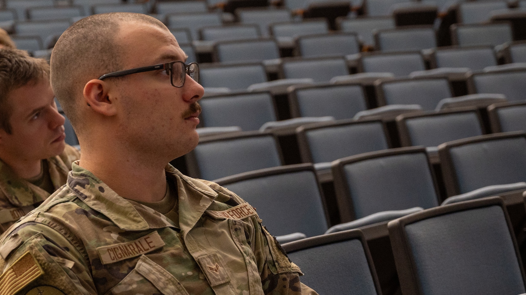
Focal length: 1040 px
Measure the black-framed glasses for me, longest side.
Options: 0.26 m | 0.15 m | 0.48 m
0.15 m
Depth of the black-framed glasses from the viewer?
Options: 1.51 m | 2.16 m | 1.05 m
1.51 m
